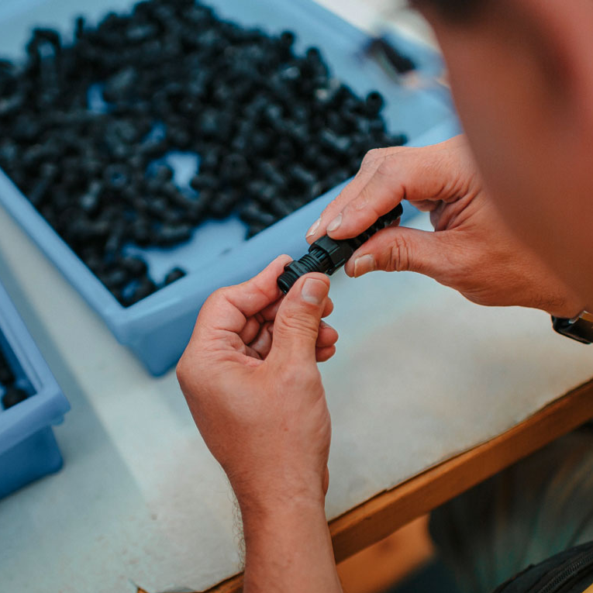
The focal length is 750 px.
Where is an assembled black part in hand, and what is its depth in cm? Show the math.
Position in the image: (332, 252)
Edges: (277, 284), (402, 212)
Span in pixels = √((402 − 277)² + (284 − 212)²) = 144 px
True span ≈ 9.5 cm
Depth = focal length × true span ÷ span in pixels = 750 × 9.5 ÷ 144 = 49.5 cm
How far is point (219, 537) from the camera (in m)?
0.512
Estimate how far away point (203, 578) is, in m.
0.494
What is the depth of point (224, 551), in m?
0.504
